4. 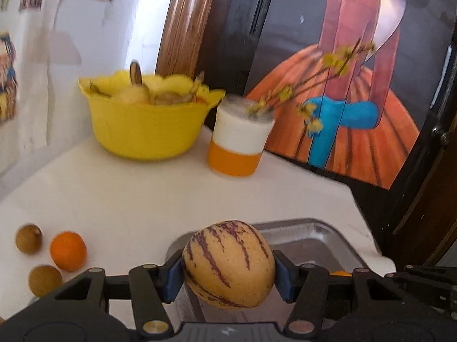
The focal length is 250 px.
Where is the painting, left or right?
right

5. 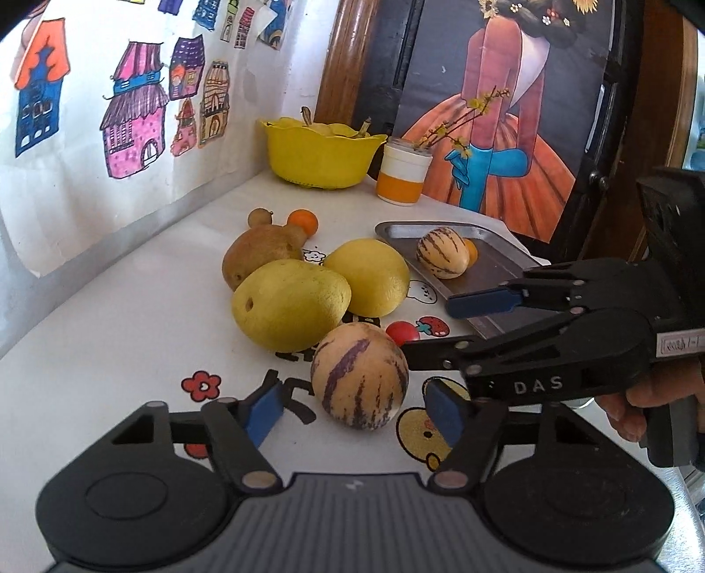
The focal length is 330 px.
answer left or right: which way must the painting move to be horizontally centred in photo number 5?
right

